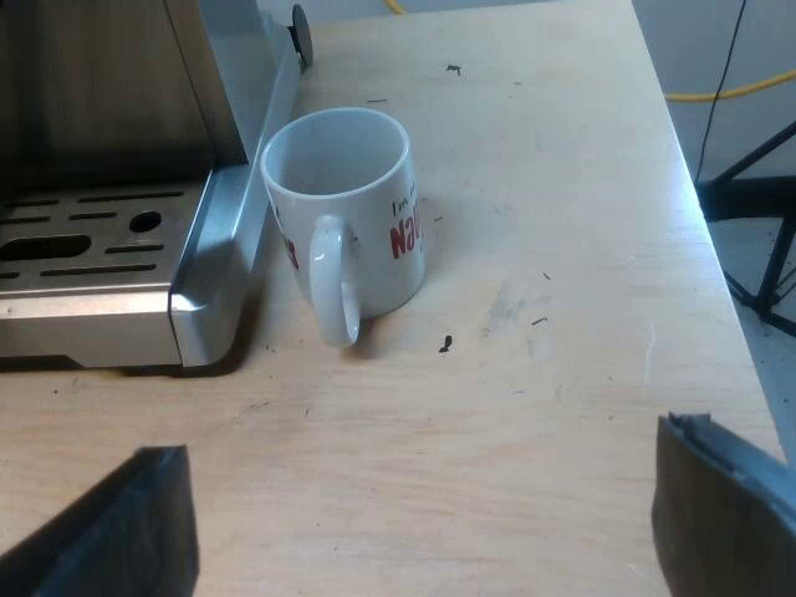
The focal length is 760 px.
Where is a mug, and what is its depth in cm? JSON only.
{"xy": [348, 224], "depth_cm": 39.8}
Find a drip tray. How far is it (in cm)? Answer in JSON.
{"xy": [93, 249], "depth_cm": 43.5}
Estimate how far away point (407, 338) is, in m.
0.44
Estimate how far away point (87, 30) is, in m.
0.42
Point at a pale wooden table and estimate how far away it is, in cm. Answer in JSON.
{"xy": [535, 411], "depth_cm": 40.0}
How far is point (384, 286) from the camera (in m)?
0.44
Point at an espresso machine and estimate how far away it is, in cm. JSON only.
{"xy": [112, 112], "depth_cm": 46.1}
